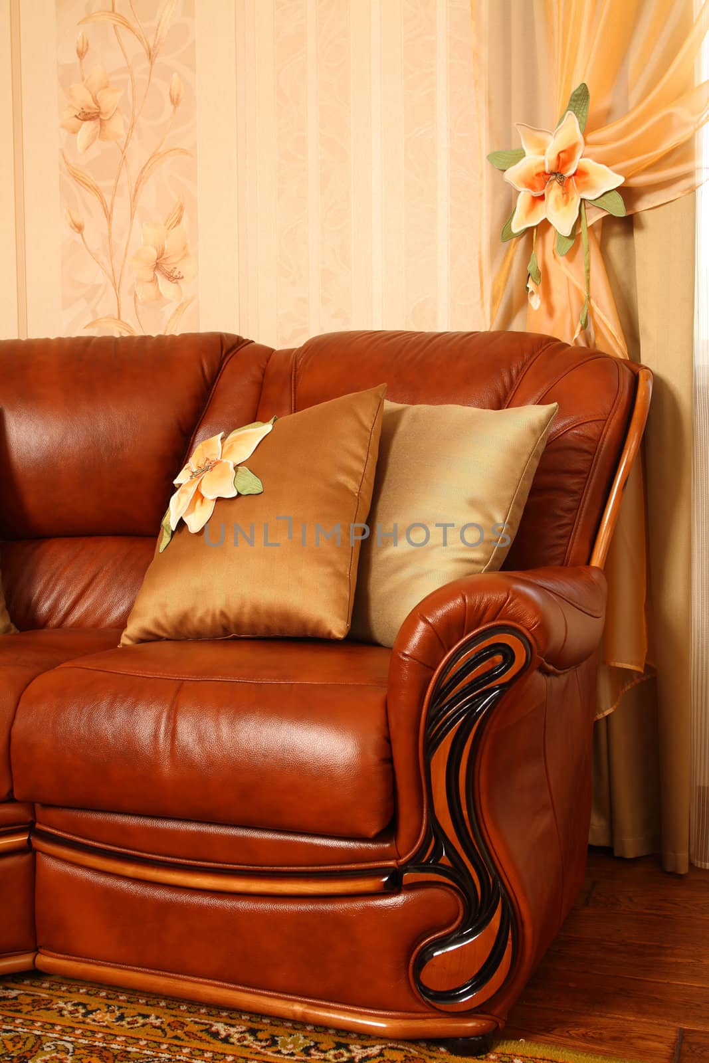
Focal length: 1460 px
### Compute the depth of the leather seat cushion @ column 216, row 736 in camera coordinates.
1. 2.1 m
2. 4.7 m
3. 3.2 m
1

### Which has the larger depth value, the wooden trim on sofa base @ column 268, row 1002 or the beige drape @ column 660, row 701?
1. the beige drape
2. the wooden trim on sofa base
1

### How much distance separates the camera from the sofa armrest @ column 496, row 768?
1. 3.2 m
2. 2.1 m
2

